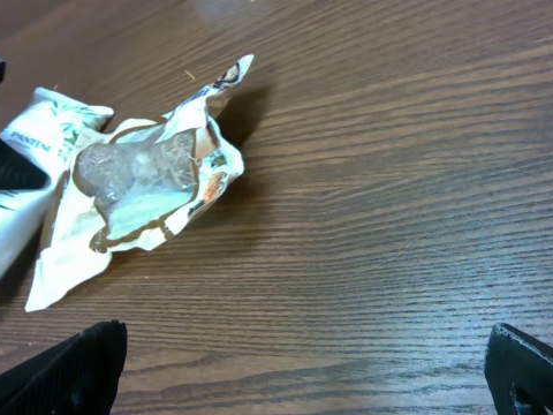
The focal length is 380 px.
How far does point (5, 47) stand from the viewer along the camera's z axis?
0.707 metres

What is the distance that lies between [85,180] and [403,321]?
228mm

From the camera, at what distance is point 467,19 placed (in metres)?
0.223

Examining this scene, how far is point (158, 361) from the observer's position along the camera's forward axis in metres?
0.223

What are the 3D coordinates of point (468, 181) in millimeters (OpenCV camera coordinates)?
(95, -13, 178)

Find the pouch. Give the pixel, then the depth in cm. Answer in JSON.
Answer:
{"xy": [135, 183], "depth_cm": 24.8}

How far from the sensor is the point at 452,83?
207 mm

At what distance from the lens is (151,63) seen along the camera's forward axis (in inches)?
15.68

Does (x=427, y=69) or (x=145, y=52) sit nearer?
(x=427, y=69)

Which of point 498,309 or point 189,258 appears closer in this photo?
point 498,309

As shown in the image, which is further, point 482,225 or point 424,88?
point 424,88

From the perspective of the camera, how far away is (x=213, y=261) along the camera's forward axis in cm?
23.6

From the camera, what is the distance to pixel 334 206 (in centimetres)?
21.0

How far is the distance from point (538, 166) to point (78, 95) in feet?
1.536

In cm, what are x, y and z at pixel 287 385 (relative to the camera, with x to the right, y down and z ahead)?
(0.5, 8.5, 17.9)

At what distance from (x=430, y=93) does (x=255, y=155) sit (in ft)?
0.390

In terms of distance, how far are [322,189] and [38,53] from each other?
1.948 feet

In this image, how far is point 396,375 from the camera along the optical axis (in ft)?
0.516
